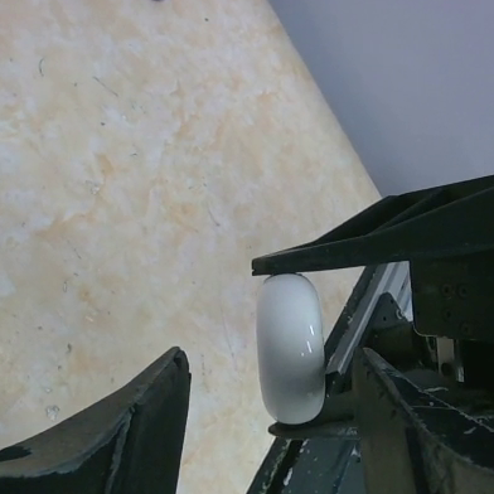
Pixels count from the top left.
- Edge to edge, how wide is the earbud near [289, 305] (centimeters)? Round it.
= 2
- how long the earbud near [289, 305] is (centimeters)? Round it.
= 5
